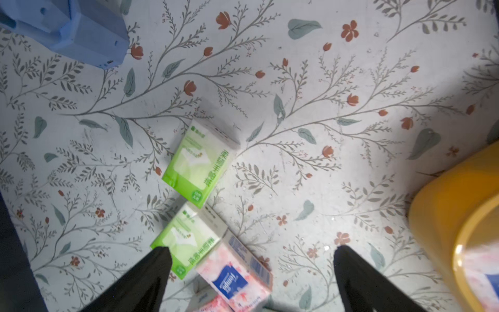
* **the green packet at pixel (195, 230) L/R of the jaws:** left
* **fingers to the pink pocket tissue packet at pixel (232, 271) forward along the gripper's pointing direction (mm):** 52
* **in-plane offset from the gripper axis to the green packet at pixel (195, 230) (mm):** left 58, down 63
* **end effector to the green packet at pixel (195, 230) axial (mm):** 72
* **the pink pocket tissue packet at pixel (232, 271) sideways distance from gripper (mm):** left 17
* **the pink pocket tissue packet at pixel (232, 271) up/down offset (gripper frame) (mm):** down 99
